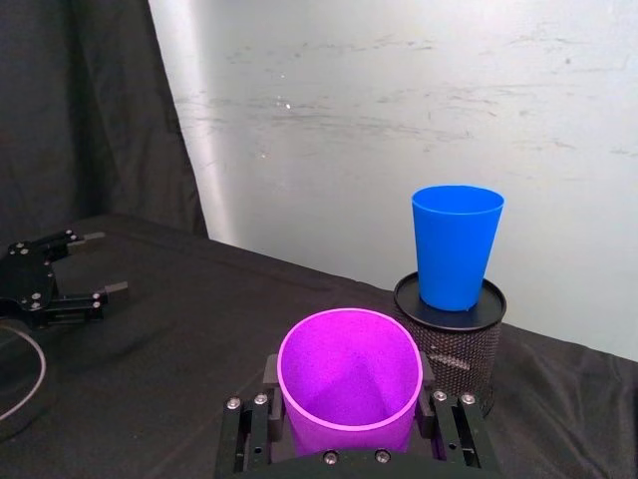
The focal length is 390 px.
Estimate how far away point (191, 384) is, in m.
0.371
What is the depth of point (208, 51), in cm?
88.5
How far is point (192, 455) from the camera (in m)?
0.303
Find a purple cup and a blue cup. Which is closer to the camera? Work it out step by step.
Purple cup: pixel (349, 363), depth ~ 17.1 cm
Blue cup: pixel (457, 217), depth ~ 25.3 cm
Comparison: 17.1 < 25.3
Closer: purple cup
